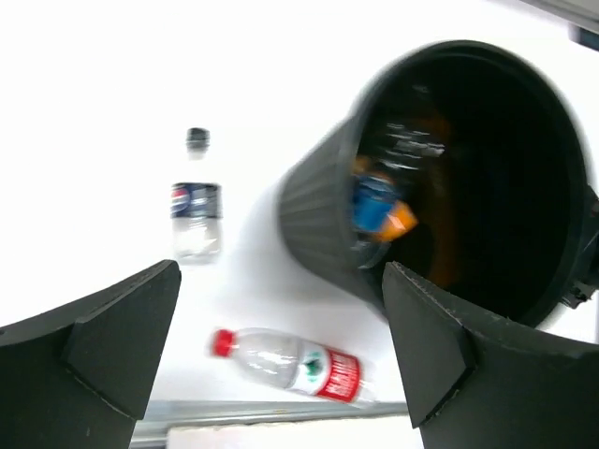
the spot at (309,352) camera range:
18 in.
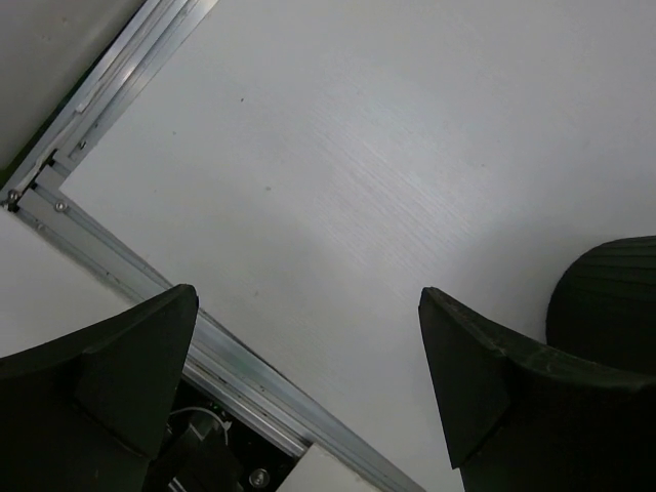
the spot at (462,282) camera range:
16 in.
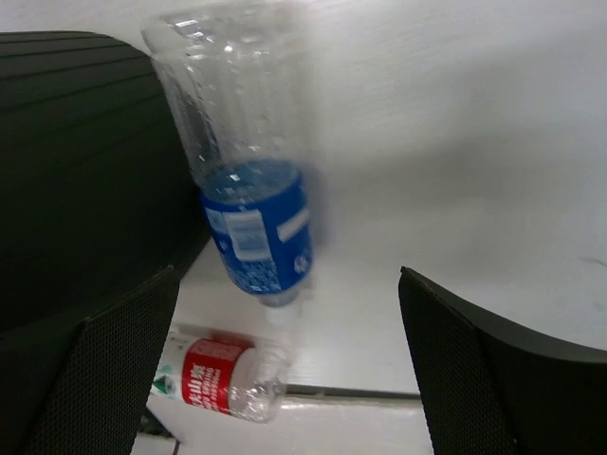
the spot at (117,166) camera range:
7 in.
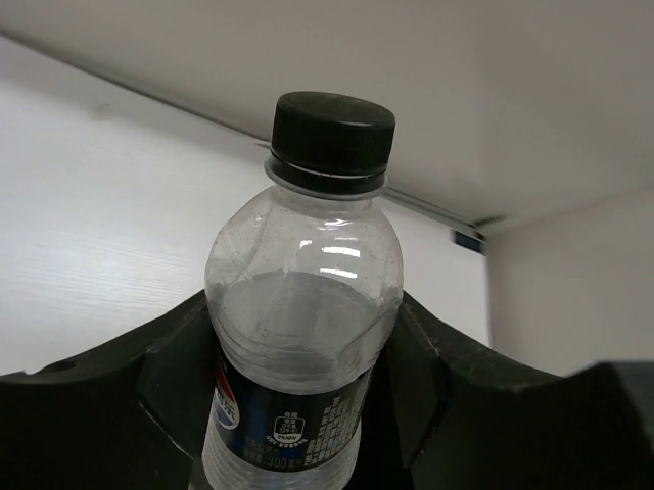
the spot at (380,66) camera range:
20 in.
